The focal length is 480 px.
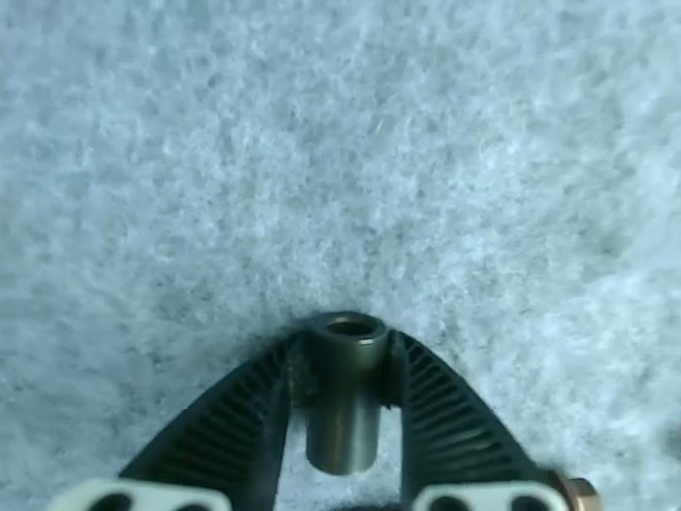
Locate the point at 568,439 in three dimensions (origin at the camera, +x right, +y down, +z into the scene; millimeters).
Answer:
(60, 51, 135)

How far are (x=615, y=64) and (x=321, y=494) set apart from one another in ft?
0.42

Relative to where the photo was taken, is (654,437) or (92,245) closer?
(92,245)

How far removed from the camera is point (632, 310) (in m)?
0.13

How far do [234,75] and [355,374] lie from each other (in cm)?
6.9

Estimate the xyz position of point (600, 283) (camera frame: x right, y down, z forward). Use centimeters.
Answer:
(6.3, 0.7, 12.3)

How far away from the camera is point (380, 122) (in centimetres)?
10.7

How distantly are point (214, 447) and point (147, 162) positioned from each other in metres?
0.06

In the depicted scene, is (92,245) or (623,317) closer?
(92,245)

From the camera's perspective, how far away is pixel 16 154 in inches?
3.93

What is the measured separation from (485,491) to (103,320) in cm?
8.8

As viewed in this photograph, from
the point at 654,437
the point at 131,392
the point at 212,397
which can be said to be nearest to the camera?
the point at 212,397

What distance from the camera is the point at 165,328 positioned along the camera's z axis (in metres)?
0.11

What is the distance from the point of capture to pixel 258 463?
0.08 meters

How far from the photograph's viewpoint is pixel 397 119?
0.351ft

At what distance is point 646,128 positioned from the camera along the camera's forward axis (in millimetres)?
114

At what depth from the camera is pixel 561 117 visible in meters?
0.11

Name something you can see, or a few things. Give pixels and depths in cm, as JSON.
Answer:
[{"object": "sleeve", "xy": [343, 409], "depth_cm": 10.6}]
